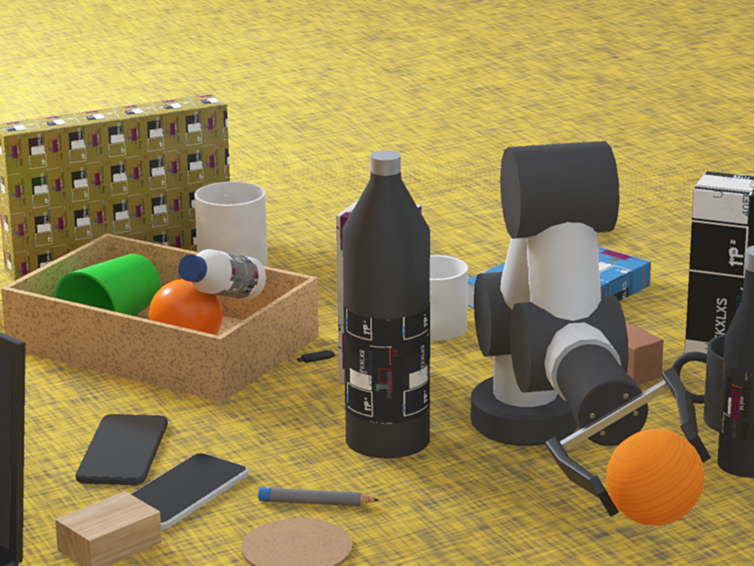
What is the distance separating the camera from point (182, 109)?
252.0 centimetres

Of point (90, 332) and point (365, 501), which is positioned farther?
point (90, 332)

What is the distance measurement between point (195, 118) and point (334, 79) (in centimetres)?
81.2

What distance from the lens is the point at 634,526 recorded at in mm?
1918

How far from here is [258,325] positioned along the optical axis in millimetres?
2213

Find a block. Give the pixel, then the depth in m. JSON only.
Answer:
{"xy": [108, 531], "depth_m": 1.851}

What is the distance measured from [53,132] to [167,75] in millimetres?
906

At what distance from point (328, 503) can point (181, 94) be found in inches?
55.58

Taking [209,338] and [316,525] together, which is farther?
[209,338]

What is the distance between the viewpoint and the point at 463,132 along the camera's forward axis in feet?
9.997

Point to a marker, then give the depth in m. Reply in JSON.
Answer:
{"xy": [314, 497], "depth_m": 1.957}

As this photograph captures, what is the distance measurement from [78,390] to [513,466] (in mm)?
504

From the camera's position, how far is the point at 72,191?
8.168ft

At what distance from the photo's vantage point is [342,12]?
3720 millimetres

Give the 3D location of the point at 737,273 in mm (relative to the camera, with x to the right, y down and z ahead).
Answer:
(400, -11, 2228)

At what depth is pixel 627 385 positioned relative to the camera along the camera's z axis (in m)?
1.764

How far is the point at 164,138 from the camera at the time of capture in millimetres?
2518

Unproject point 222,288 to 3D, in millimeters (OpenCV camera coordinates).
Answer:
(-172, 7, 2243)

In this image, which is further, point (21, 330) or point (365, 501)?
point (21, 330)
